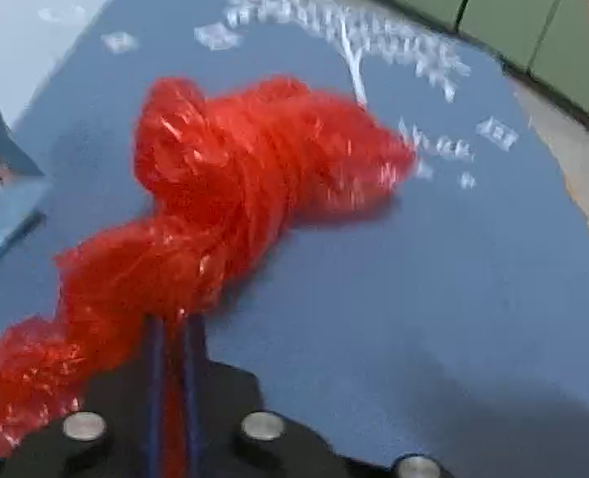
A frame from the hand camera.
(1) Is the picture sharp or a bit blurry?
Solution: A bit blurry
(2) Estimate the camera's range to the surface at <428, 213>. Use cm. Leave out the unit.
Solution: 23.2
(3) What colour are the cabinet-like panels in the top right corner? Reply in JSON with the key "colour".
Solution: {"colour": "green"}
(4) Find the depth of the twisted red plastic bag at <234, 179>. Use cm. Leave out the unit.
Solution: 13.1
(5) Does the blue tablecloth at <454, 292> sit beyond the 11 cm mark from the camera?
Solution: yes
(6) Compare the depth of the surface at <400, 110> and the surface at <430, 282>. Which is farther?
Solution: surface at <400, 110>
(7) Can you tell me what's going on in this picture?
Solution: A dark gripper is at one end of a crumpled, twisted red plastic bag lying on a blue surface with white printed designs.
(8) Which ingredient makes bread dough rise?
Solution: Yeast
